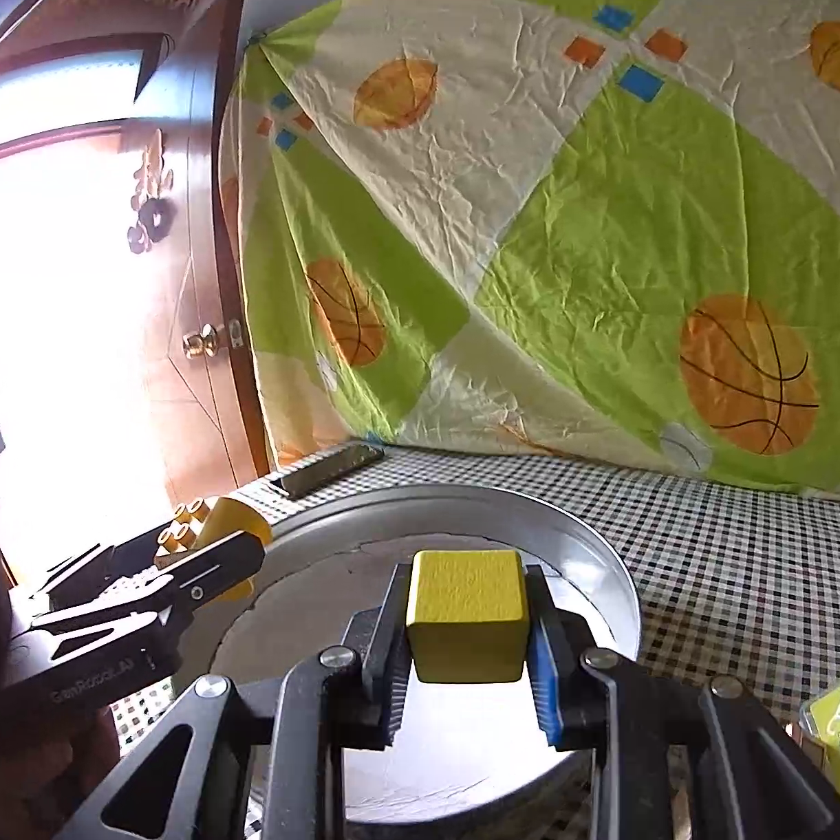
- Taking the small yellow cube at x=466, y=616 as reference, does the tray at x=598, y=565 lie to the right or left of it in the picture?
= right
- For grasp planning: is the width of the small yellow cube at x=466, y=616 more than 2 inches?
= no
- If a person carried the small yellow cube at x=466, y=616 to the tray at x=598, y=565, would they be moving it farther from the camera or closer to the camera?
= farther
